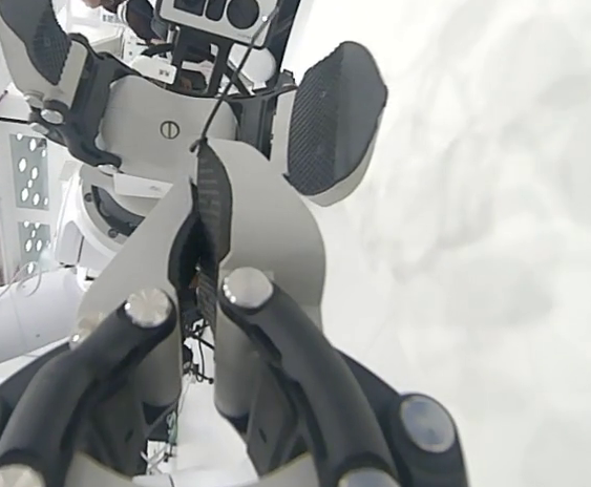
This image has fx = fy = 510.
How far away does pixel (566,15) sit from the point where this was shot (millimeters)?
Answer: Around 214 mm.
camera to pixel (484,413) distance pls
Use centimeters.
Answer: Around 24.7 cm.
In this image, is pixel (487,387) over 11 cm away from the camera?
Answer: Yes.
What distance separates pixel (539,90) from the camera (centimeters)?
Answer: Around 22.6 cm.
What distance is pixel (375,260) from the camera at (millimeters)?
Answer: Around 349 mm.
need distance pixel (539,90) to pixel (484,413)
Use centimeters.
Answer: Around 14.7 cm.
